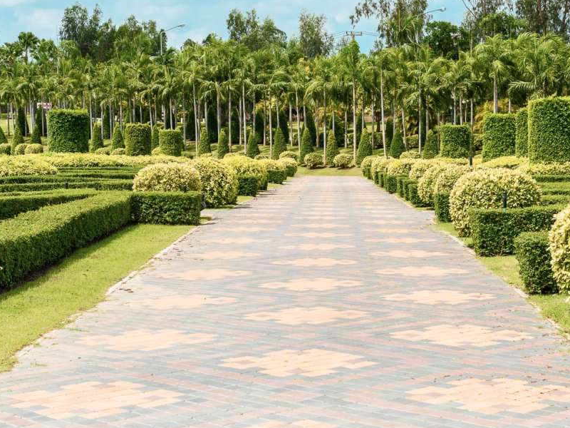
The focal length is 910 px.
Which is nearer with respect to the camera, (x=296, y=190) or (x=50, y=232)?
(x=50, y=232)

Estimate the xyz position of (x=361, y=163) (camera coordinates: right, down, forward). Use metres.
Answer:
(5.83, -3.83, 69.10)

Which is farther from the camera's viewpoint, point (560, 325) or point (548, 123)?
point (548, 123)

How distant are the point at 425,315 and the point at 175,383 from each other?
3674 millimetres

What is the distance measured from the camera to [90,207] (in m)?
17.6

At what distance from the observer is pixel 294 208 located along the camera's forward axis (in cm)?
2851

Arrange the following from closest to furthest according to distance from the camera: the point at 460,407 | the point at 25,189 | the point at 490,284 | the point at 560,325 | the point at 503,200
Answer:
the point at 460,407 → the point at 560,325 → the point at 490,284 → the point at 503,200 → the point at 25,189

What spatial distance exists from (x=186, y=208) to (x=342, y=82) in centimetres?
5567

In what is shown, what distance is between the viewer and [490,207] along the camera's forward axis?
58.3ft

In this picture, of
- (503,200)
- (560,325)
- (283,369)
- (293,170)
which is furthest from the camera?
(293,170)

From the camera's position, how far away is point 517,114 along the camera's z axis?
115ft

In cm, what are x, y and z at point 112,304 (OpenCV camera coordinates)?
(-211, 110, 1119)

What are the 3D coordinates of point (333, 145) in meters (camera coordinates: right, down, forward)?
(4.02, -5.69, 75.92)

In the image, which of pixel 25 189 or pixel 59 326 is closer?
pixel 59 326

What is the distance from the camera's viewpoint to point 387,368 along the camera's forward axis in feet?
25.4

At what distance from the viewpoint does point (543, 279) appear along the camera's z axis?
36.8 ft

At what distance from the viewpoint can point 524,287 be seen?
11.7m

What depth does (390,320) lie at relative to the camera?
9848 millimetres

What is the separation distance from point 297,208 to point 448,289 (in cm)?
1667

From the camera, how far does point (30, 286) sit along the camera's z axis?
12.4 m

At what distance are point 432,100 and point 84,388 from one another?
65.5 meters

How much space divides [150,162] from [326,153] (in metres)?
38.1

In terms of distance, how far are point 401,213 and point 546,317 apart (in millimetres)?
16216
